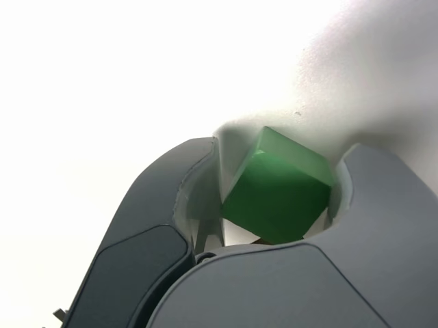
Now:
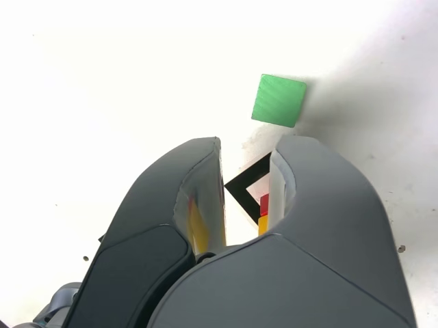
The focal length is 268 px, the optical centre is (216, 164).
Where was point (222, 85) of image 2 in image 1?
[166, 147]
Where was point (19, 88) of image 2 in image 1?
out of view
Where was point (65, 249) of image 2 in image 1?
[22, 317]
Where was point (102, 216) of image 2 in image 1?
[52, 291]
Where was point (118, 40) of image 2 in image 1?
[12, 82]
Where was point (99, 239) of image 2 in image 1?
[55, 313]
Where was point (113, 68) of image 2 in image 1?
[17, 122]
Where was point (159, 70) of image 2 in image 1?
[74, 125]
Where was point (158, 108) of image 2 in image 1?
[85, 176]
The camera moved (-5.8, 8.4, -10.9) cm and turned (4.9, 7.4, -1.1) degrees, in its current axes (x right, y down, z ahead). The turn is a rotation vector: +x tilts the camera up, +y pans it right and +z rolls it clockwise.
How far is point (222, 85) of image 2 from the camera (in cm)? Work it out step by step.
Same point in image 1: (166, 147)
Lens distortion: small
Corrected for the turn = (166, 147) rotated by (-4.9, -7.4, 1.1) degrees = (129, 168)
Parallax in x = 129 - 222 = -93 px
Pixels from centre = 129 - 216 = -87 px
Depth = (focal length * move right - pixels from centre * move ahead) / parallax = (268 * (-5.8) - (-87) * (-10.9)) / (-93) = (-1554.4 - 948.3) / (-93) = -2502.7 / (-93) = 26.9 cm
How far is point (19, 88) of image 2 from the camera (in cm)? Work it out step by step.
Same point in image 1: out of view, so can't triangulate
Depth: about 30.5 cm
